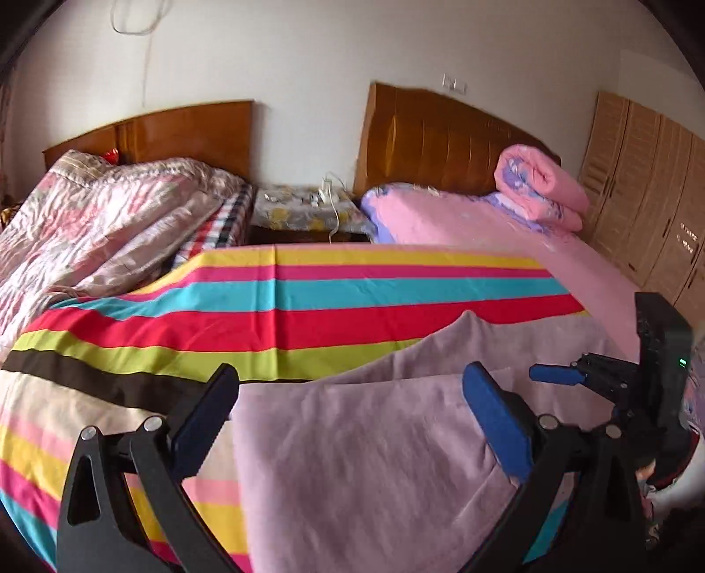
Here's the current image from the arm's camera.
Which sits closer to the camera, the nightstand at 304,211 or the striped sheet at 282,303, in this frame? Answer: The striped sheet, by the look of it.
what depth is the surface at 261,75 at
(Unit: inches) Answer: Somewhere near 40.3 inches.
I'd like to know the distance between the surface at 298,390 and the nightstand at 304,211. (Unit: inches) Answer: Roughly 41.4 inches.
If I'm looking through this camera, how far away is the surface at 298,390, in inches? Answer: Close to 8.1 inches.
how far away is the rolled pink quilt at 542,185 from the camera in this shot
(Unit: inches) Answer: It's roughly 46.3 inches from the lens.
Tell which is farther away: the surface at 491,78 or the surface at 280,345. Answer: The farther one is the surface at 491,78.
I want to know how far the surface at 528,160 is from the camera. (Unit: inches) Answer: 49.1 inches.
camera distance: the surface at 359,149 less than the surface at 257,233? Answer: no
